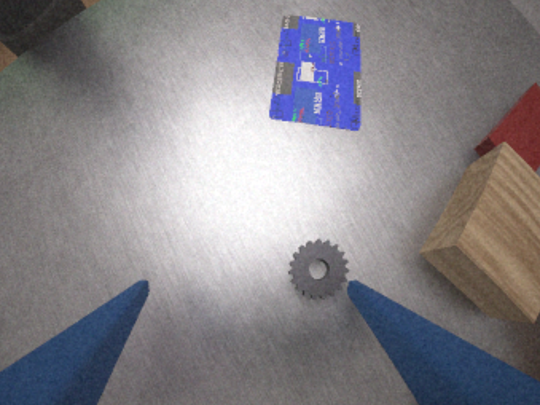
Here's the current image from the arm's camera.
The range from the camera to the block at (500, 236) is 12 cm.
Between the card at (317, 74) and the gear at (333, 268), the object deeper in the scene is the card.
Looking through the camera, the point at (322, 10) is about 20 cm away.
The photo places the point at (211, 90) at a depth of 19 cm.
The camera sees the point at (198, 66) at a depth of 20 cm.
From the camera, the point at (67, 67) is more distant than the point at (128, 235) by 3 cm.
